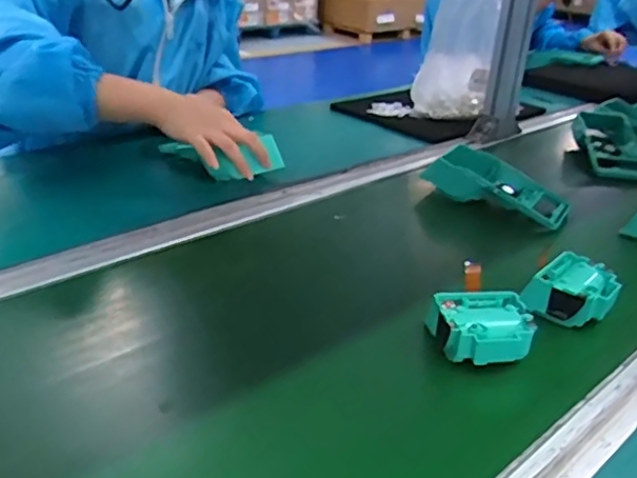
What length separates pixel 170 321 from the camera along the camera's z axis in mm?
823

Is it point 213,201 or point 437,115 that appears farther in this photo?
point 437,115

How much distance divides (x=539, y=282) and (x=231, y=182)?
41.6 centimetres

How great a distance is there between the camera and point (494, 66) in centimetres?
105.5

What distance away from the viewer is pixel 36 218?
0.798 meters

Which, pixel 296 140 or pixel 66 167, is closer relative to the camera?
pixel 66 167

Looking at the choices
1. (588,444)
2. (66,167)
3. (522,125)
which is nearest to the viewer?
(588,444)

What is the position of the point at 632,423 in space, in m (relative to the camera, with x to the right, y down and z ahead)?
(0.235, 0.139, 0.465)

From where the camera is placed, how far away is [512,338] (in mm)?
494

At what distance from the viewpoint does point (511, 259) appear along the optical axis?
31.55 inches

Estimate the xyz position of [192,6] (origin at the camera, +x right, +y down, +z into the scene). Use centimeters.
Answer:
(-19.7, -36.3, 97.6)

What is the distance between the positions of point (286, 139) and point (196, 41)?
0.211 metres

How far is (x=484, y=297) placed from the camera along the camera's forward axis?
536 millimetres

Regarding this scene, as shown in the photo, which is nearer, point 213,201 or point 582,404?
point 582,404

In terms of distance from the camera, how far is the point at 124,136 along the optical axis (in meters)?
0.929

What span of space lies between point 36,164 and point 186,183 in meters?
0.225

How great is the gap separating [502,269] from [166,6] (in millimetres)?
610

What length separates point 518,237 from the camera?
79.5 cm

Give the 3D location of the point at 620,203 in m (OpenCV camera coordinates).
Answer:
(0.450, -0.052, 0.913)

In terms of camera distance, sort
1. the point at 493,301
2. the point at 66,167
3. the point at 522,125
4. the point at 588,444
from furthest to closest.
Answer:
the point at 522,125 > the point at 66,167 > the point at 493,301 > the point at 588,444

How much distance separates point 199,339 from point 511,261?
1.355ft

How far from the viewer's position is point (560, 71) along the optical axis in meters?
1.474

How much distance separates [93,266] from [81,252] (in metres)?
0.022
